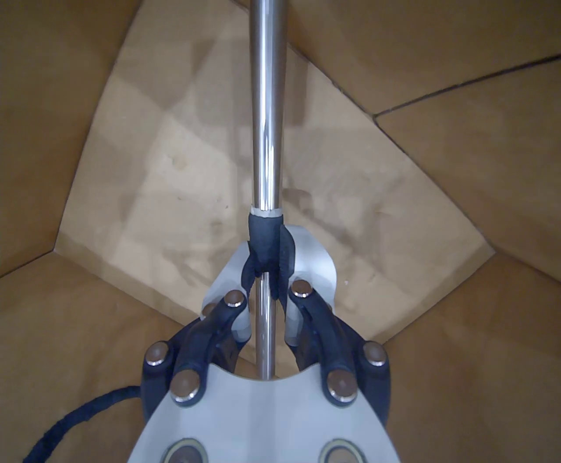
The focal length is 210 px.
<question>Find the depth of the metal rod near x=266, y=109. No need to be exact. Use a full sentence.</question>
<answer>The picture puts the metal rod near x=266, y=109 at a depth of 9 centimetres.</answer>
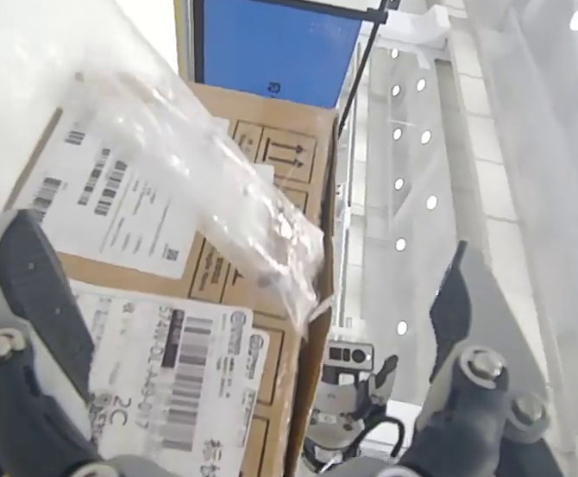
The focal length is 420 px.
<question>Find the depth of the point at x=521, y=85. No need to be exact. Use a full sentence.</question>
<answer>The picture puts the point at x=521, y=85 at a depth of 587 centimetres.</answer>
